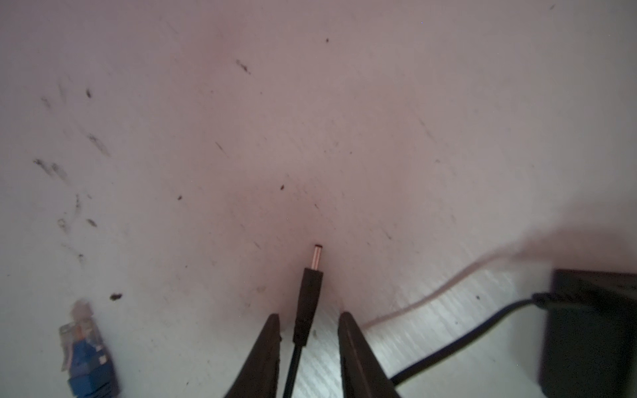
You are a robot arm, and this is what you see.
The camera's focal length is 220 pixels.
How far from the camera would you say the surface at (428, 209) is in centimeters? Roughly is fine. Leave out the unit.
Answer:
9
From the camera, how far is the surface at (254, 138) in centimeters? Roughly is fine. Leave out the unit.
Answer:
9
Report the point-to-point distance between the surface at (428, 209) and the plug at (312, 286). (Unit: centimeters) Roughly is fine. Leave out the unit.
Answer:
6
